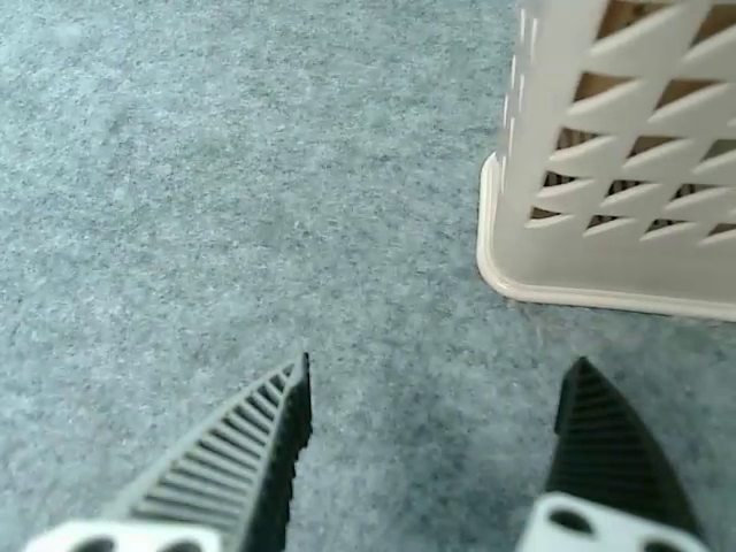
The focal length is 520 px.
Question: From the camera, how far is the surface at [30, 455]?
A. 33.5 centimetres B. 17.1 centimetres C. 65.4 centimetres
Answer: B

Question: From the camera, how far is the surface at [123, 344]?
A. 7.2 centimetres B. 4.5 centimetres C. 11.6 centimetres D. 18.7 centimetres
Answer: D

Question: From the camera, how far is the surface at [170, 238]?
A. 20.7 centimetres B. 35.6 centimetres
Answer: A

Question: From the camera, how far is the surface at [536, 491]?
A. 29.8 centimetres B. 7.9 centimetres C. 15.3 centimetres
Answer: C

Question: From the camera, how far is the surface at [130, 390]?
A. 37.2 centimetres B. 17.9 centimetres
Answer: B

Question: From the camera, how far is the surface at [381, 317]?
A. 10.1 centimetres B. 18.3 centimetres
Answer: B

